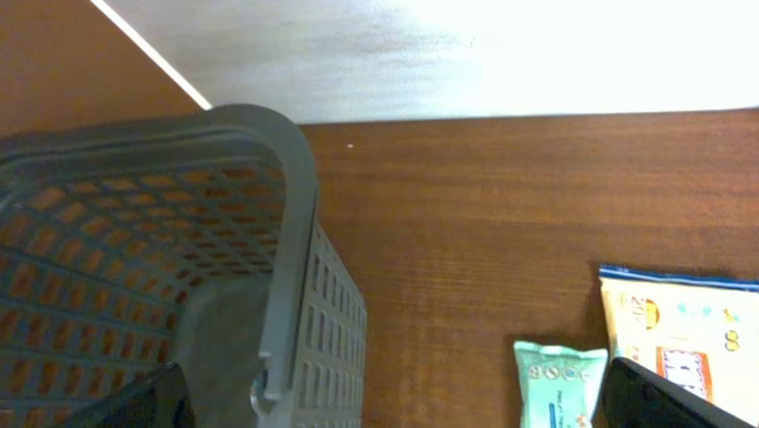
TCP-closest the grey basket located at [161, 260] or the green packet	green packet
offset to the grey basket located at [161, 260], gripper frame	left: 25.8 cm, down: 15.3 cm and forward: 32.5 cm
